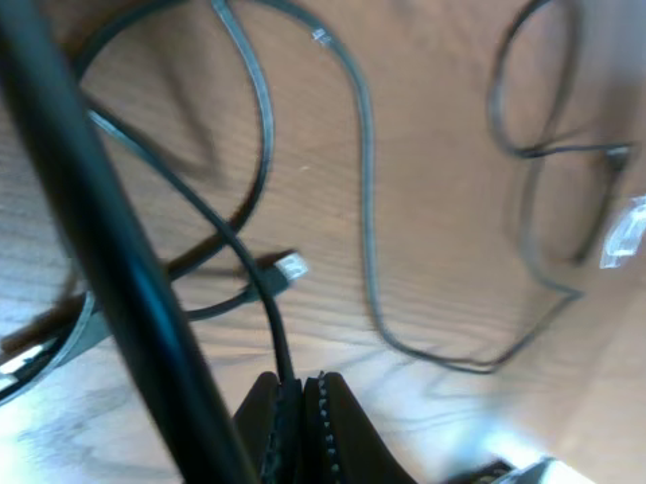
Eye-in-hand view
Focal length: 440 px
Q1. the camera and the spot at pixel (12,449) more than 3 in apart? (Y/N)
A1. Y

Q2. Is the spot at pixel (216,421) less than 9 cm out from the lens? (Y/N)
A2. Y

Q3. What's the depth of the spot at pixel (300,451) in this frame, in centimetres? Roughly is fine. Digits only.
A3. 8

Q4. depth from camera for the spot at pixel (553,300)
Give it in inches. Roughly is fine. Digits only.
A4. 22

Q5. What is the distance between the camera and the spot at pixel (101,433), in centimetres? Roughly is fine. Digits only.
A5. 18

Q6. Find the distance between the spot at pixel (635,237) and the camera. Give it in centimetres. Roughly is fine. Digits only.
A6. 73

